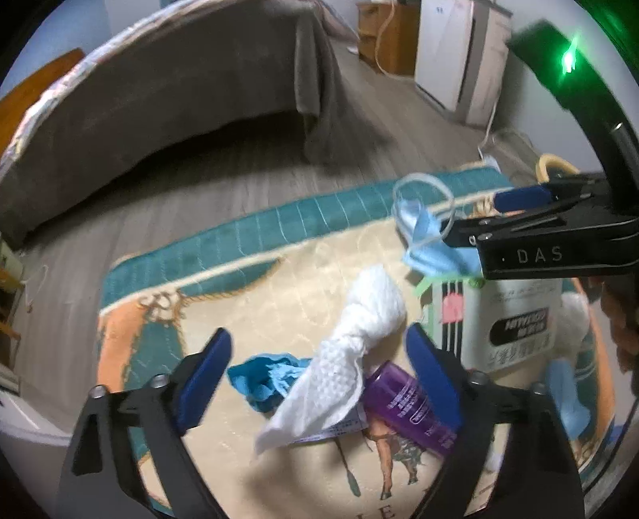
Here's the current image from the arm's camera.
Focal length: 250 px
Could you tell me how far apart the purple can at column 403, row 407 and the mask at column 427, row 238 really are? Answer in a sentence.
Measured point to point, the purple can at column 403, row 407 and the mask at column 427, row 238 are 11.7 centimeters apart.
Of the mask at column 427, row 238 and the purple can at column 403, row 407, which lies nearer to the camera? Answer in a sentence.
From the camera's viewpoint, the closer of the mask at column 427, row 238 and the purple can at column 403, row 407 is the purple can.
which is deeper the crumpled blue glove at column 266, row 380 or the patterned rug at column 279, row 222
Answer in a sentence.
Of the crumpled blue glove at column 266, row 380 and the patterned rug at column 279, row 222, the more remote from the camera is the patterned rug.
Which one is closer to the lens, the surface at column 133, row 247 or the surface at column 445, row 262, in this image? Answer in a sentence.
Out of the surface at column 133, row 247 and the surface at column 445, row 262, closest to the camera is the surface at column 445, row 262.
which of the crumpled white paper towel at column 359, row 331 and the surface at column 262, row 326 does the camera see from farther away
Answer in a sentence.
From the camera's viewpoint, the farther of the crumpled white paper towel at column 359, row 331 and the surface at column 262, row 326 is the surface at column 262, row 326.
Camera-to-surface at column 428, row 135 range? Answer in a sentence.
The surface at column 428, row 135 has a depth from the camera of 71.4 centimeters.
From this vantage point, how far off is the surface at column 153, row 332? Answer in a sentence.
Relative to the camera, the surface at column 153, row 332 sits at a depth of 16.7 centimeters.
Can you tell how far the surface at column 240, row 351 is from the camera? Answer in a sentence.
The photo places the surface at column 240, row 351 at a depth of 16.5 centimeters.
